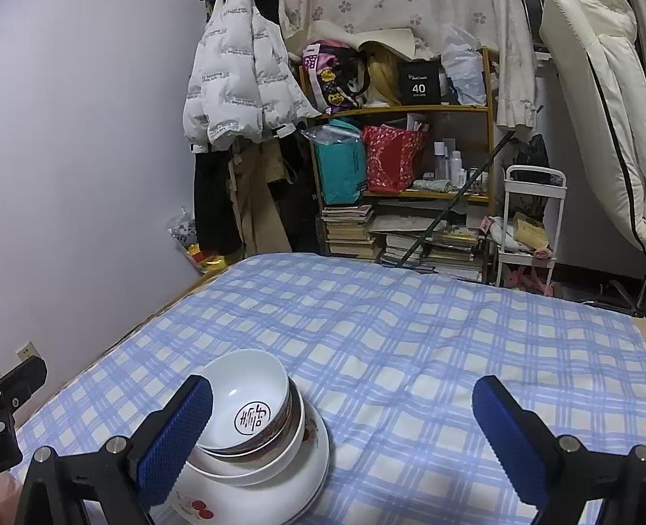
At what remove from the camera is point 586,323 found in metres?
0.357

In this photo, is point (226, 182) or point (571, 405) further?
point (226, 182)

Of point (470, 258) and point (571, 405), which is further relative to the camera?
point (470, 258)

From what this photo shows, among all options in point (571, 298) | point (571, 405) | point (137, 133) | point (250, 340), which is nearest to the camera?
point (571, 405)

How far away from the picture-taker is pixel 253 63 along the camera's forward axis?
90.8 cm

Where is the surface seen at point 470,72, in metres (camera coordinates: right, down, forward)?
(0.474, -0.652, 0.807)

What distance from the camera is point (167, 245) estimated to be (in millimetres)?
1299

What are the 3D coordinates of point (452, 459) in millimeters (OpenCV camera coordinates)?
(127, 195, 243)

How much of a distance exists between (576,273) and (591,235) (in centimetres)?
19.7

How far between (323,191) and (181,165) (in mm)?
687

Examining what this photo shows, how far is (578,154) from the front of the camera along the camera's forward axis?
889 mm

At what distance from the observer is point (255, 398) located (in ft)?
0.961

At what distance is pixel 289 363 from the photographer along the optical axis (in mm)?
404

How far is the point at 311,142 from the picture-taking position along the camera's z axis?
1.169m

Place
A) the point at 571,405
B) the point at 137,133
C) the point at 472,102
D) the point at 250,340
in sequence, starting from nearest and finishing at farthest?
1. the point at 571,405
2. the point at 250,340
3. the point at 472,102
4. the point at 137,133

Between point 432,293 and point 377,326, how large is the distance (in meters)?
0.131

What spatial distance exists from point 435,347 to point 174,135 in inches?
54.41

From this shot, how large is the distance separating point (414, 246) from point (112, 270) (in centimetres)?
122.7

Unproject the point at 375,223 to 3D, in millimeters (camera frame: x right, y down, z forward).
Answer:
(213, -158, 1240)

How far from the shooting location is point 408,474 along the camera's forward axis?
0.788 ft

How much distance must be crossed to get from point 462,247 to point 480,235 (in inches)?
4.25

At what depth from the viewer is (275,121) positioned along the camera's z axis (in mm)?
1009

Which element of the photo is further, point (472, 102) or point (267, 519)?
point (472, 102)
